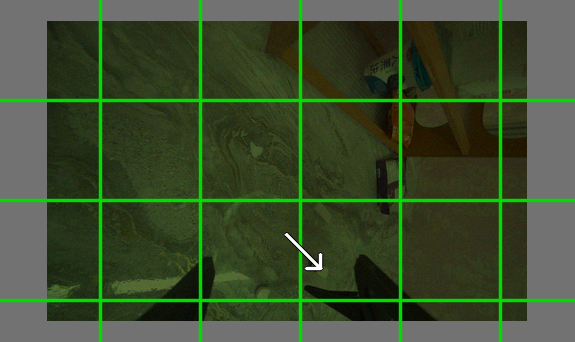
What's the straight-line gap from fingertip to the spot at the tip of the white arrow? 266 mm
